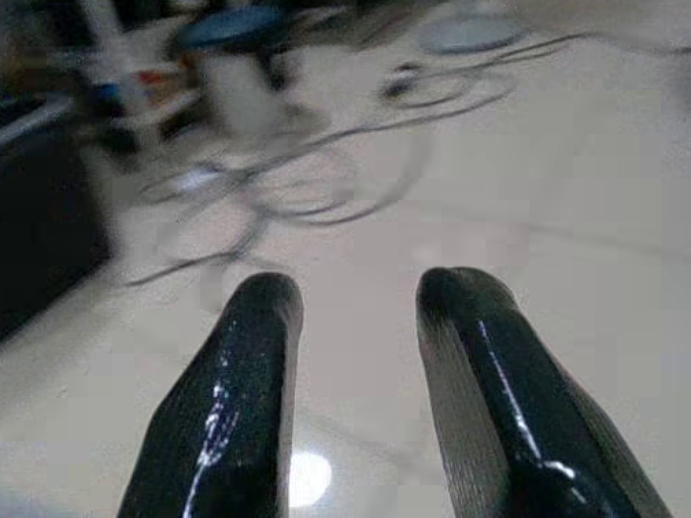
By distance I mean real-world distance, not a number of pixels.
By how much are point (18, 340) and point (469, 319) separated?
3.539ft

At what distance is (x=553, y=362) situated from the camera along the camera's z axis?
0.070 meters

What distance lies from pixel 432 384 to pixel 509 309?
22 mm

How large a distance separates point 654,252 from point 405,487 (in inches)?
22.81

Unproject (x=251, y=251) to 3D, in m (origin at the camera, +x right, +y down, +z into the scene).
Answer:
(-0.182, -0.015, 1.080)

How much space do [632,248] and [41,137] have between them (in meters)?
1.023

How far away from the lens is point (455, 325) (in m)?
0.077

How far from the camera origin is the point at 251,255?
3.518 ft

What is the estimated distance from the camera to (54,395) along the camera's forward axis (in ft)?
2.828

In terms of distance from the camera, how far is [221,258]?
107.6 cm

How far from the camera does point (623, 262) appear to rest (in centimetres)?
94.7

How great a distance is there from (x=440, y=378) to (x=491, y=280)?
0.017 metres

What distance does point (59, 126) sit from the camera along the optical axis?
0.964m

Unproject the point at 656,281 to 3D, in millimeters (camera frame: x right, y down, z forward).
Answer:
(487, 35, 913)

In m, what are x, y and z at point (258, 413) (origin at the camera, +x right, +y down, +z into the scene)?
(-0.010, 0.017, 0.062)

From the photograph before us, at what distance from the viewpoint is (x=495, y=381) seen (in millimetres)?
67

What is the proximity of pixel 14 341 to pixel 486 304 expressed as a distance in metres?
1.081

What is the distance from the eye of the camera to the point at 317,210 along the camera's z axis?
1.162 meters
